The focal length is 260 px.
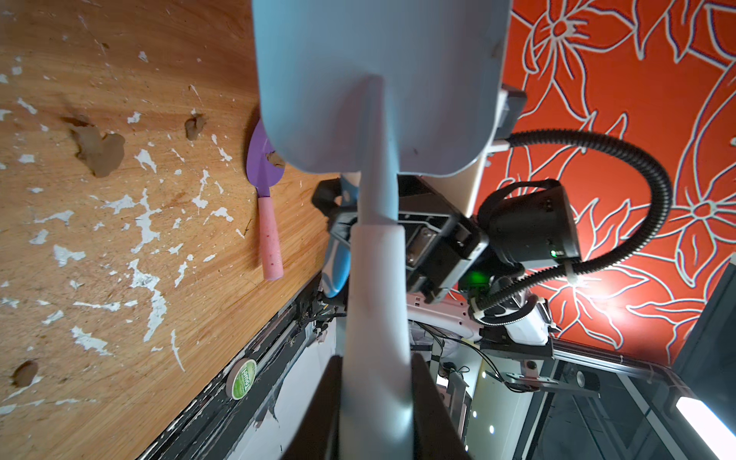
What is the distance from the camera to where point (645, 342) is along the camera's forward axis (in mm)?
716

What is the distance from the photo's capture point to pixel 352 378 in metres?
0.069

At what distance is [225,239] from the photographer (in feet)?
0.973

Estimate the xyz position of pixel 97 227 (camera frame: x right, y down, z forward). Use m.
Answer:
(-0.195, 0.003, 0.183)

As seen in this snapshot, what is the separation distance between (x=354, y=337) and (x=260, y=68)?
94 mm

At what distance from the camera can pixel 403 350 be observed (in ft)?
0.238

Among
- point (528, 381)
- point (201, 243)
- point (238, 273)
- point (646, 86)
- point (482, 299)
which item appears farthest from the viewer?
point (646, 86)

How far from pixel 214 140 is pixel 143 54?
82 millimetres

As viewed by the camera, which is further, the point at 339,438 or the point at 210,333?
the point at 210,333

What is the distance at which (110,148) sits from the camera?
18.4 cm

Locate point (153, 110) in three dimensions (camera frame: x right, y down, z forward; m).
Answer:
(-0.177, -0.085, 0.208)

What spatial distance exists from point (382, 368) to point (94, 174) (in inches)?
9.18

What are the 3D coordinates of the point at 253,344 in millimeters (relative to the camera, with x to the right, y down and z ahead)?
(-170, 164, 369)

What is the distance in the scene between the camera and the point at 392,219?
8.5 centimetres

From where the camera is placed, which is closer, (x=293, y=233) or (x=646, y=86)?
(x=293, y=233)

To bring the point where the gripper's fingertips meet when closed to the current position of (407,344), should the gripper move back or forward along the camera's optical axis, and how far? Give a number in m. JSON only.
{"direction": "back", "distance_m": 0.020}

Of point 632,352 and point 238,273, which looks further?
point 632,352

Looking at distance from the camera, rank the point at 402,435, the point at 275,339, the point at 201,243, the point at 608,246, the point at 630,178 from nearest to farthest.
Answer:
the point at 402,435 < the point at 201,243 < the point at 275,339 < the point at 630,178 < the point at 608,246

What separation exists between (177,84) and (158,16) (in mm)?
45

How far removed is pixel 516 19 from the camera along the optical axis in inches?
23.26

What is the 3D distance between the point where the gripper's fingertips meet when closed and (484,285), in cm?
22.5

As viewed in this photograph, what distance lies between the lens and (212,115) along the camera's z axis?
261 millimetres

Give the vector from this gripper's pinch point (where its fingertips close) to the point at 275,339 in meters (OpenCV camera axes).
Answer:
(-0.159, 0.131, 0.331)

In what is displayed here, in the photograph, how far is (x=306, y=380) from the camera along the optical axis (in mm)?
559

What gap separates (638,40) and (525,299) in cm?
62.0

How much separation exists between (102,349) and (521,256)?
0.349 meters

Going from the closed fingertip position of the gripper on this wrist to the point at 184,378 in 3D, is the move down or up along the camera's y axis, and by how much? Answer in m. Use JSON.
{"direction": "down", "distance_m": 0.100}
